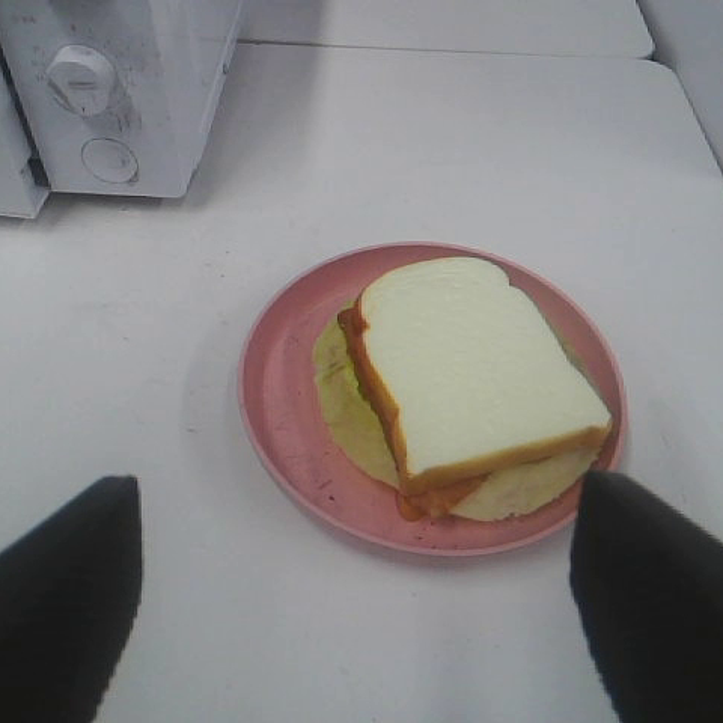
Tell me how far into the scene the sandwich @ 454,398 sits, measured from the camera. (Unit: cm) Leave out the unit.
36.7
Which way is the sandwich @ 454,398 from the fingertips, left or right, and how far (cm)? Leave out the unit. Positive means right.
5.1
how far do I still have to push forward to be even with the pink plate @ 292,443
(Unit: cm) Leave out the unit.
25.4
